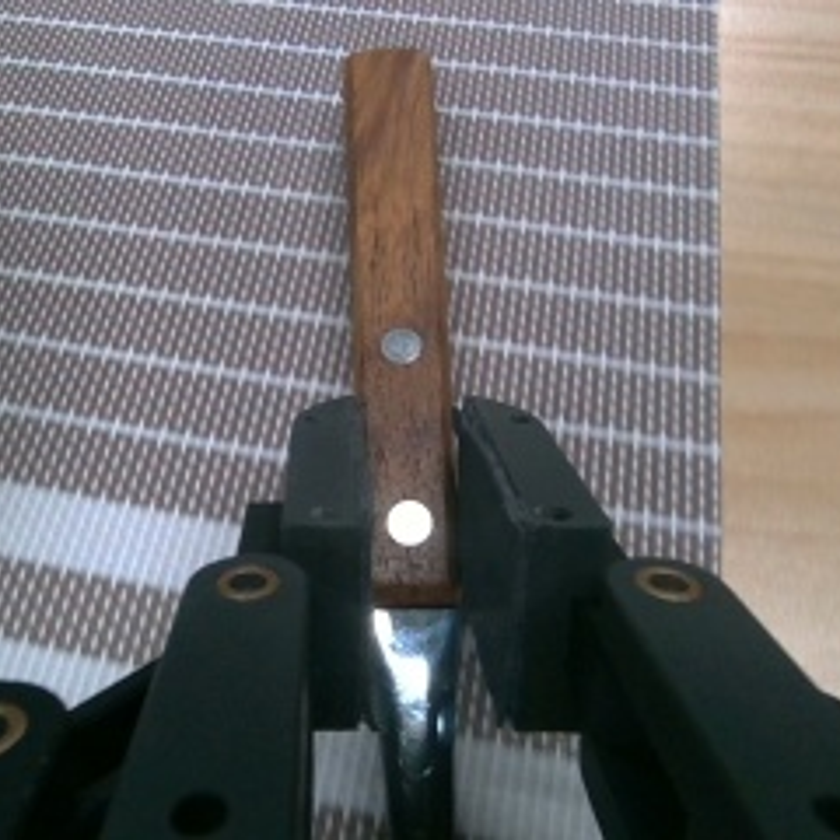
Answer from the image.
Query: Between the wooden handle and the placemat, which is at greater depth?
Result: placemat
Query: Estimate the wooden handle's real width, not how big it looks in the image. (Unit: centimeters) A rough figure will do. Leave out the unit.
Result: 1
